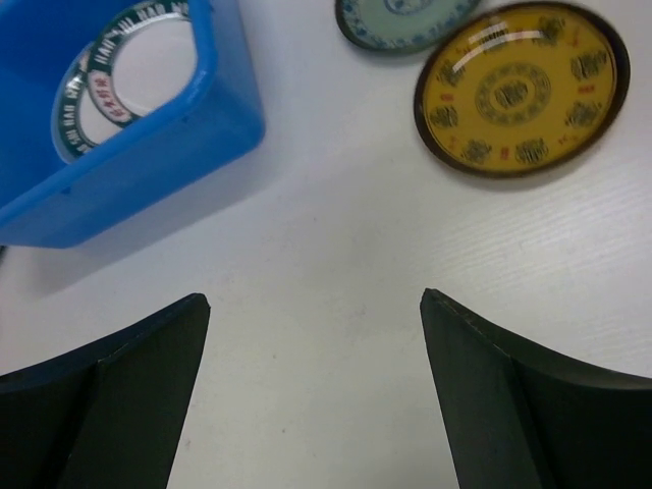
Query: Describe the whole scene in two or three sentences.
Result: A pale tabletop is seen from above, with two dark gripper fingers reaching in from the bottom corners. At the upper left is a blue plastic container holding round white items with patterned green and red rims. At the upper right is a yellow oval plate with a dark rim and dark decorations, next to a partly visible greenish plate.
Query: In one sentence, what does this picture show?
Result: It shows a gripper over a light surface with a blue bin of round patterned items and two decorated plates, one yellow and one greenish.
Query: Can you measure the spot at pixel x=537, y=205 to the small yellow plate located at x=522, y=87? A rough figure will do.
Result: 10 centimetres
Query: I'd like the distance from the camera to the spot at pixel x=537, y=205. A rough figure will do.
Result: 29 centimetres
Query: Is it the case that the small yellow plate located at x=522, y=87 lies farther from the camera than the spot at pixel x=115, y=77? (Y/N)
Result: N
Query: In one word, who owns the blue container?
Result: Unknown
